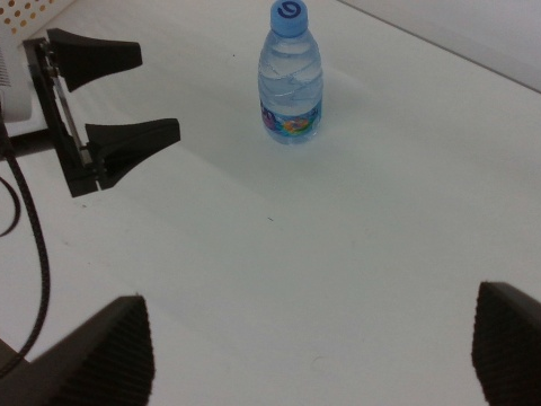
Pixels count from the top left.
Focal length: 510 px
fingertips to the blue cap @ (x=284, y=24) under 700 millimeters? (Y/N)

Y

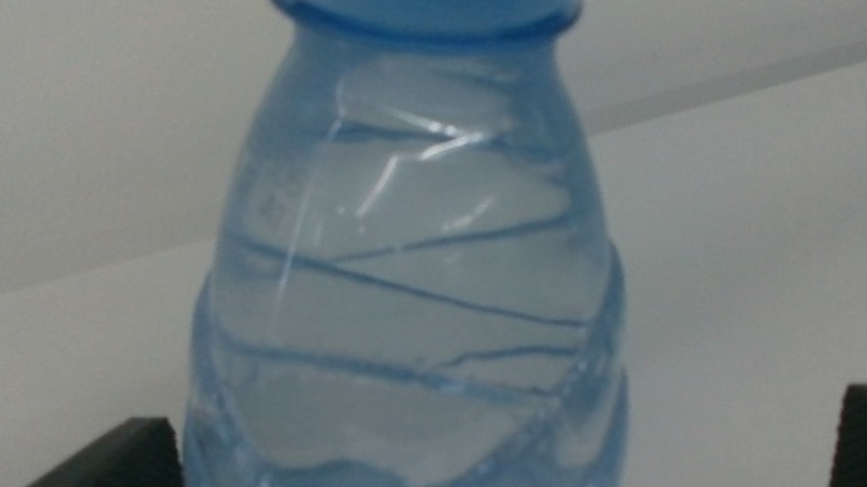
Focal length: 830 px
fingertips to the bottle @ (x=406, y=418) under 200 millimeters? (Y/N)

Y

